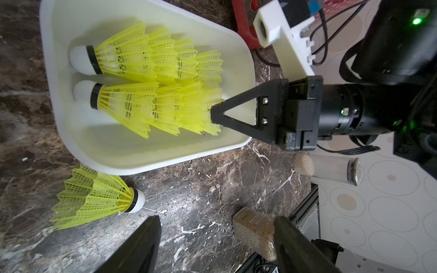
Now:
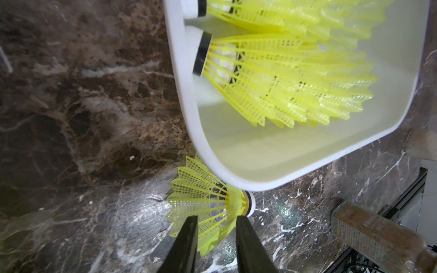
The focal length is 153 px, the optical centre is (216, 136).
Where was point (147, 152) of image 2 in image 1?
[42, 155]
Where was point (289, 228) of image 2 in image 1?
[190, 229]
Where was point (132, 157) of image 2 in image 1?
[25, 158]
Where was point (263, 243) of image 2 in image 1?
[163, 243]
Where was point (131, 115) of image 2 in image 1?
[30, 126]
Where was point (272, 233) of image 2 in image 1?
[172, 234]
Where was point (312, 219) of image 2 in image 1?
[213, 222]
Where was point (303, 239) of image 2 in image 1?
[205, 241]
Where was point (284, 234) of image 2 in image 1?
[185, 235]
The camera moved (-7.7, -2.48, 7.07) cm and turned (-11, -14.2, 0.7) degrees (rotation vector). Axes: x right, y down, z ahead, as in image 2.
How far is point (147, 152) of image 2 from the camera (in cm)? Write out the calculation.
In image 1: (42, 155)
Lens distortion: small
Without the rotation = (42, 155) rotated by (11, 14.2, -0.7) degrees = (112, 126)
Shift in x = 112 - 147 = -35 px
Pixels from centre = 112 - 216 = -104 px
Depth = (focal length · move right - pixels from centre · move ahead) / shift = (153 · (-7.7) - (-104) · 7.07) / (-35) = (-1178.1 - (-735.28)) / (-35) = -442.82 / (-35) = 12.7 cm
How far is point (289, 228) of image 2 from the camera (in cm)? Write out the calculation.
In image 1: (190, 229)
Lens distortion: small, but non-square pixels can throw off triangulation
Estimated depth ≈ 21.4 cm
